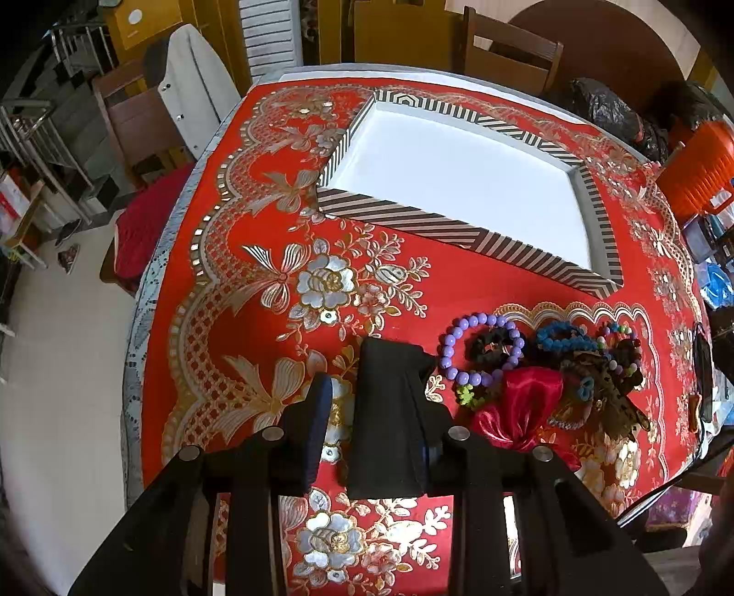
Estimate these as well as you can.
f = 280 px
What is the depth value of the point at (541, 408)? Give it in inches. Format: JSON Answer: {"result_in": 6.3}
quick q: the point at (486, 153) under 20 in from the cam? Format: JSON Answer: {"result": true}
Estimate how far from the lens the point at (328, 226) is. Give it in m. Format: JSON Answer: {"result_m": 0.251}
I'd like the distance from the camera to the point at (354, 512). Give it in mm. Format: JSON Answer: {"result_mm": 163}
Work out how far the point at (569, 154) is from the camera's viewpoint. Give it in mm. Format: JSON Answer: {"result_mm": 289}
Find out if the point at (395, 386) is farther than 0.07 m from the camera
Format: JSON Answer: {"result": true}
